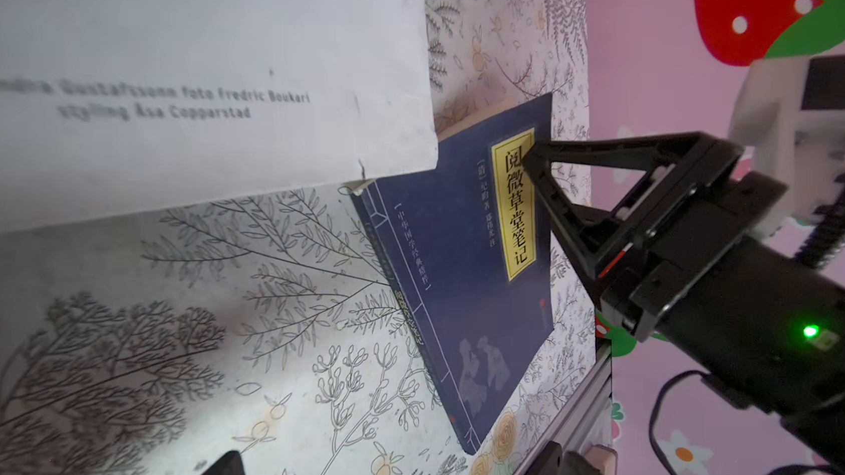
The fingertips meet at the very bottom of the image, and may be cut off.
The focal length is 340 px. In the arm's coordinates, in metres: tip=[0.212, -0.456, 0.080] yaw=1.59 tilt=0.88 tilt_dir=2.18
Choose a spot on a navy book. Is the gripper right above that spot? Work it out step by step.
Navy book: at (456, 284)
Spot straight below the gripper: (285, 404)
Gap right in the image ≈ 0.100 m
Gap up in the image ≈ 0.044 m
Image right, in the arm's axes = (cos(yaw), sin(yaw)) = (cos(1.59), sin(1.59)) = (-0.019, 1.000)
Image up, in the arm's axes = (-sin(yaw), cos(yaw)) = (-1.000, -0.019)
Move = gap right × image right + gap up × image up = 0.100 × (-0.019, 1.000) + 0.044 × (-1.000, -0.019) = (-0.046, 0.099) m
Goal = tip + move = (0.212, -0.456) + (-0.046, 0.099) = (0.166, -0.357) m
Distance to move = √((-0.046)² + 0.099²) = 0.109 m
Lined up (within 0.02 m)? 0.109 ≥ 0.02, so no
